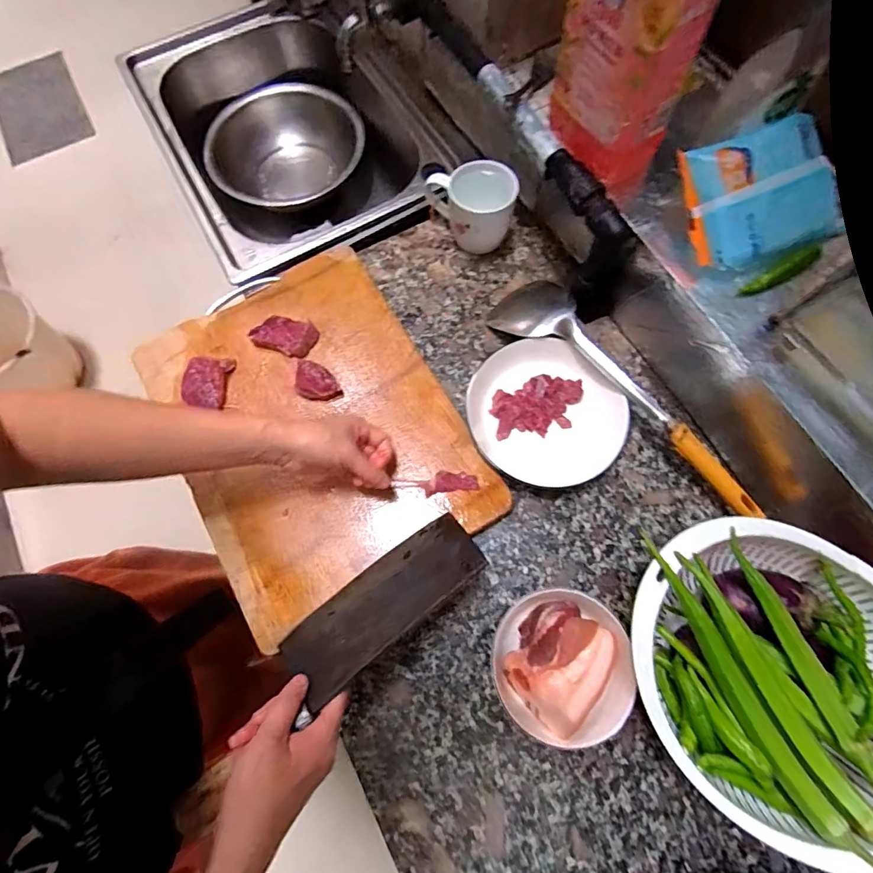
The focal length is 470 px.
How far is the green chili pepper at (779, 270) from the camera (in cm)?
43.7
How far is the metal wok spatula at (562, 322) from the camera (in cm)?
53.9
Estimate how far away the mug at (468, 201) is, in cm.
58.6
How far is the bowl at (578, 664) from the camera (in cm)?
43.1
